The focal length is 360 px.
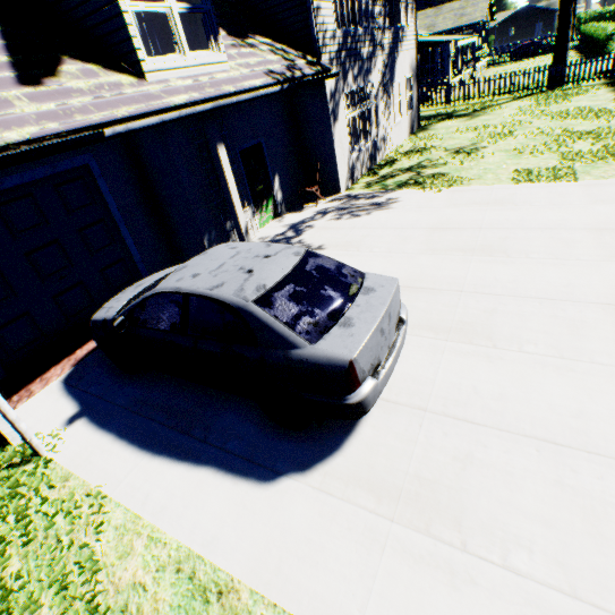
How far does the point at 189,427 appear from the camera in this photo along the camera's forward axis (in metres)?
4.55

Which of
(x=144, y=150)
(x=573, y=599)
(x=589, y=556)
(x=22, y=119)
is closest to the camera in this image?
(x=573, y=599)

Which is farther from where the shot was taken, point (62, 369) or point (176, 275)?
point (62, 369)

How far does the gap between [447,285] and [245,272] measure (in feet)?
11.7

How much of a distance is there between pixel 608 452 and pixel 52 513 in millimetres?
5477

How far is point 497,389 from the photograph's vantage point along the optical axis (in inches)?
164

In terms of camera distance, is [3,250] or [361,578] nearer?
[361,578]

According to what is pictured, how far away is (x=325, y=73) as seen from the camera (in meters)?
9.40

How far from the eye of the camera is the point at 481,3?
3243 centimetres

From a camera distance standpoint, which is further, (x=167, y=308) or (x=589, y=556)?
(x=167, y=308)

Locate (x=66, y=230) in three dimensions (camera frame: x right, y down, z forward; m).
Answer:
(-4.72, -1.52, 6.90)

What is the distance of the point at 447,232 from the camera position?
770cm

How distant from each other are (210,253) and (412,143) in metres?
13.8

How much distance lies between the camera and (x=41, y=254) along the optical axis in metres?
6.59

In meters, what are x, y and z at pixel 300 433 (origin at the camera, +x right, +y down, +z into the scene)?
(-0.08, 1.41, 4.17)

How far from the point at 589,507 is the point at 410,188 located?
9.22 metres

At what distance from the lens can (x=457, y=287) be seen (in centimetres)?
598

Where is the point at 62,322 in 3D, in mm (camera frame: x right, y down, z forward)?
(-4858, 277, 7089)

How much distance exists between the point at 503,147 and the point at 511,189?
454 centimetres

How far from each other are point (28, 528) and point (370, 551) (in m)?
3.54

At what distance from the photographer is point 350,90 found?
11.2 metres

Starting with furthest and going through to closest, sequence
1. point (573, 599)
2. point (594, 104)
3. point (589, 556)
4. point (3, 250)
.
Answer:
point (594, 104)
point (3, 250)
point (589, 556)
point (573, 599)

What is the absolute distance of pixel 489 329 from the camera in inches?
197
